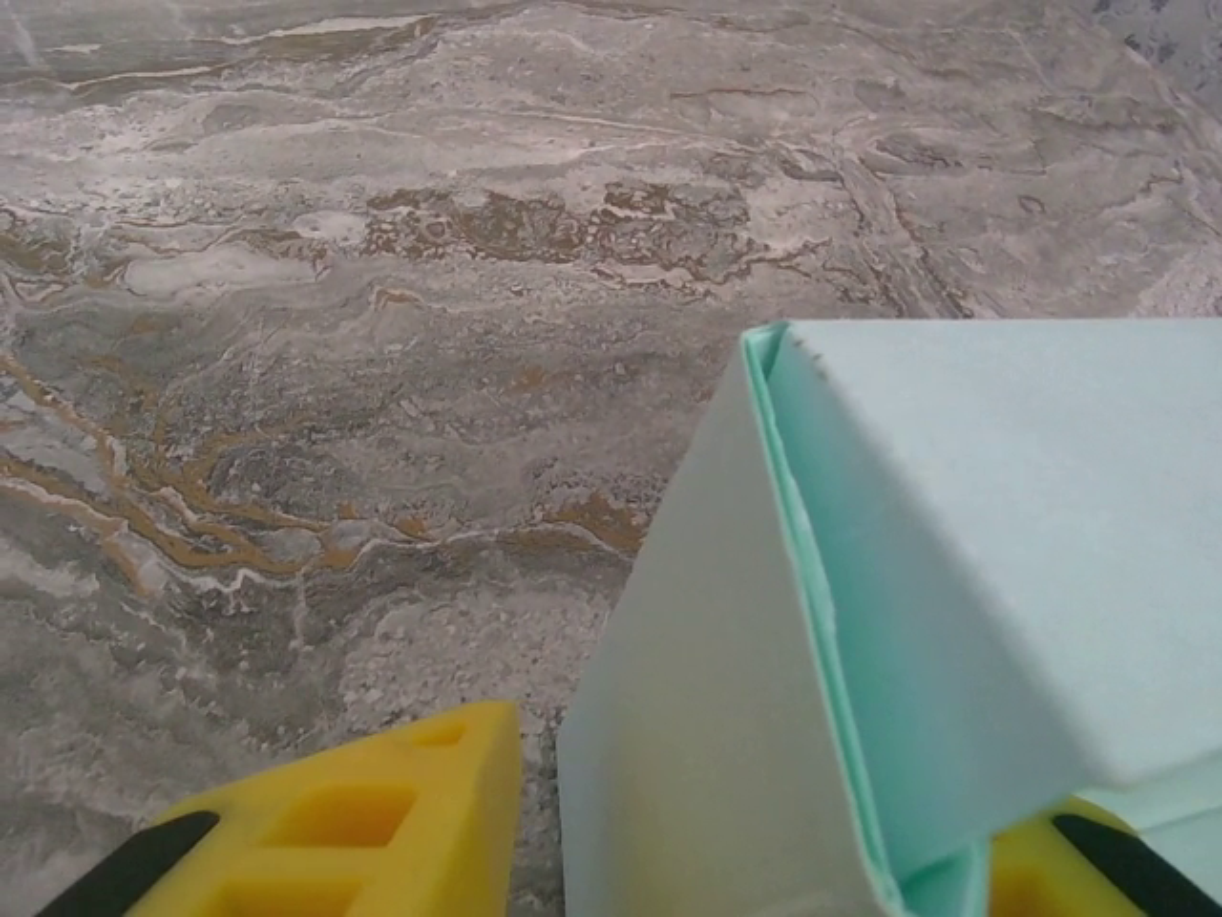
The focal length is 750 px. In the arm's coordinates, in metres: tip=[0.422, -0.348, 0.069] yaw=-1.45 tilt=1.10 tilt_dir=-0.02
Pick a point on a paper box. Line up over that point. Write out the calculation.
Paper box: pixel (917, 574)
Where the gripper would land: (630, 741)
Error right in the image: about 0.010 m
Error up in the image: about 0.002 m
Image right, in the arm's axes = (cos(yaw), sin(yaw)) = (cos(-1.45), sin(-1.45)) = (0.121, -0.993)
Image up, in the arm's axes = (-sin(yaw), cos(yaw)) = (0.993, 0.121)
Move = error right * image right + error up * image up = 0.010 * (0.121, -0.993) + 0.002 * (0.993, 0.121) = (0.003, -0.010) m
Goal = tip + move = (0.422, -0.348) + (0.003, -0.010) = (0.425, -0.358) m
Distance to move = sqrt(0.003^2 + (-0.010)^2) = 0.010 m
Already lined up (within 0.02 m)? 0.010 < 0.02, so yes
